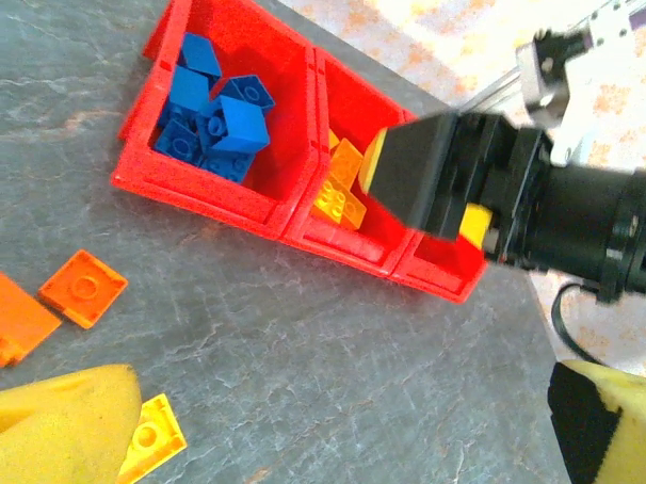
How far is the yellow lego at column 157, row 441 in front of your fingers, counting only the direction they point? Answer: 7.9 cm from the fingertips.
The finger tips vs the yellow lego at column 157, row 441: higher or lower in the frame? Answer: The finger tips are higher in the frame.
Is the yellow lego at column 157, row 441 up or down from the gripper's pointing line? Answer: It's down.
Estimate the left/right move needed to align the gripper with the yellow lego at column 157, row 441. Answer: Estimate: 9.7 cm to the left.
